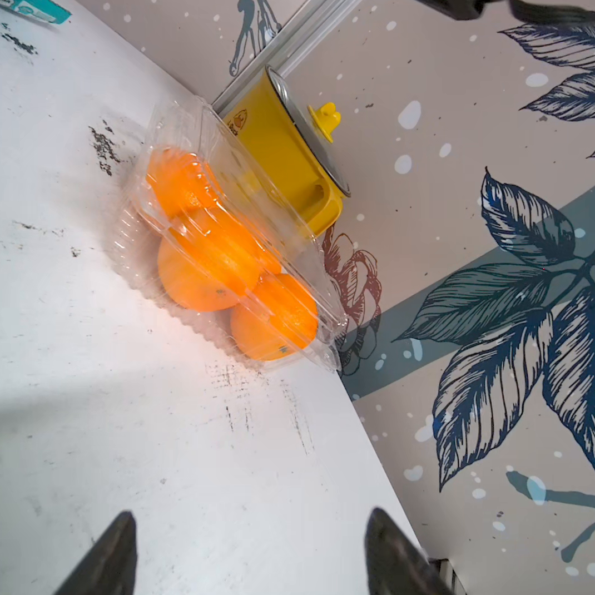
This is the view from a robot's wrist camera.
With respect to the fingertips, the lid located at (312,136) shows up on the right side of the frame.
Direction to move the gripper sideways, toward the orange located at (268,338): right.
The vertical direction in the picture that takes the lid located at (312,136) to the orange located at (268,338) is down.
